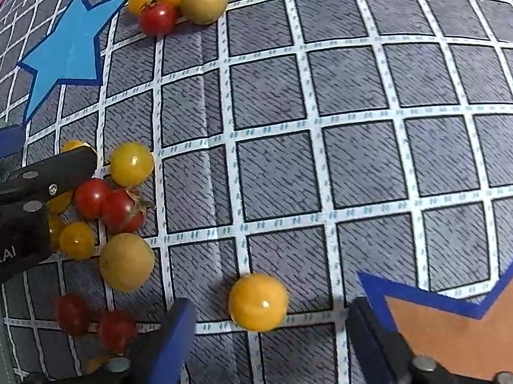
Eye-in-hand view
1. Using depth, how far is the single yellow cherry tomato seen at [258, 301] from the orange star seen at [477, 334]?
about 0.106 m
2. If I'm looking through this camera, how far away is the single yellow cherry tomato?
about 0.115 m
3. I'm about to grab the single yellow cherry tomato. How wide is it?
about 0.024 m
4. Guess how far the orange star is from the lens.
about 0.115 m
